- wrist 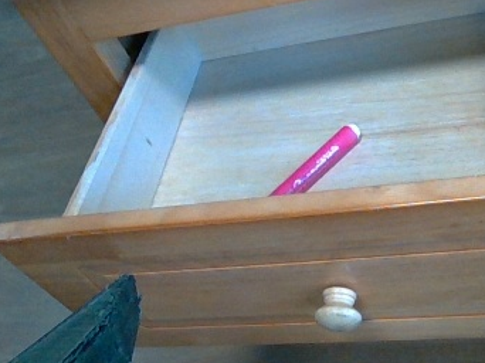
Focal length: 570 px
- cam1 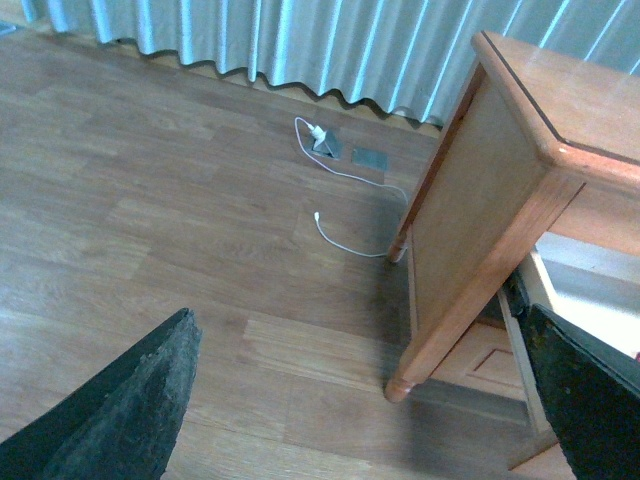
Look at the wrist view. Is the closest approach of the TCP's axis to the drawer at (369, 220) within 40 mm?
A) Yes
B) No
B

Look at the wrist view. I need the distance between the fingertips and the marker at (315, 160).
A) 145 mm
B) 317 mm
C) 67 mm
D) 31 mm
B

